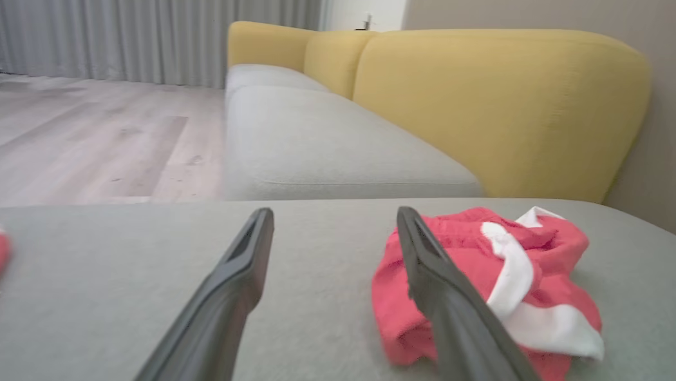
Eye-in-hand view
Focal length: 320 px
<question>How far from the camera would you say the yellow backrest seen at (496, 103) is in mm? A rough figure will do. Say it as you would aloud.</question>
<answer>seven hundred sixty-four millimetres</answer>
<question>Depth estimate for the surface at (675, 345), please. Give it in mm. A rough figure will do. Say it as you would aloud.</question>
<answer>two hundred fifty millimetres</answer>
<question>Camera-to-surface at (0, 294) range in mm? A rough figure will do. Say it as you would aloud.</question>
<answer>two hundred thirteen millimetres</answer>
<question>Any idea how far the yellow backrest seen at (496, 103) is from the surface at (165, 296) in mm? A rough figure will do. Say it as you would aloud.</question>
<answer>seven hundred ninety-four millimetres</answer>
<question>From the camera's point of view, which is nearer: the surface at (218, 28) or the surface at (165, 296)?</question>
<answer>the surface at (165, 296)</answer>
